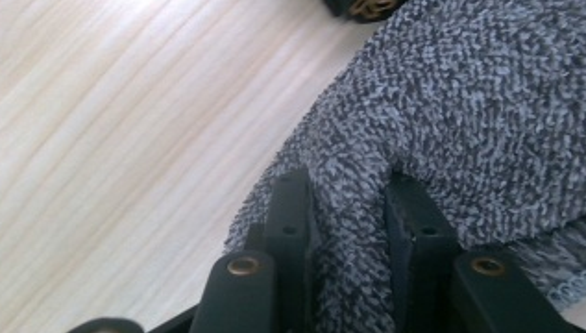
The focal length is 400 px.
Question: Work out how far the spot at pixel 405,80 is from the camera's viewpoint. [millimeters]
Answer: The camera is 89 mm from the spot at pixel 405,80.

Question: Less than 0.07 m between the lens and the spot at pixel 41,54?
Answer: No.

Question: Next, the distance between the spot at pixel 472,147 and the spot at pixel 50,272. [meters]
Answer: I get 0.145 m.

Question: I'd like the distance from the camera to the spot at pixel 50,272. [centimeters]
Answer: About 14.4 cm.

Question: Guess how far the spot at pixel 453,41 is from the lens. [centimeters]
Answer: Looks like 9.0 cm.

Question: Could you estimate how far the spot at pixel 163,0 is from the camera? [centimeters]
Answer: I'd estimate 17.1 cm.

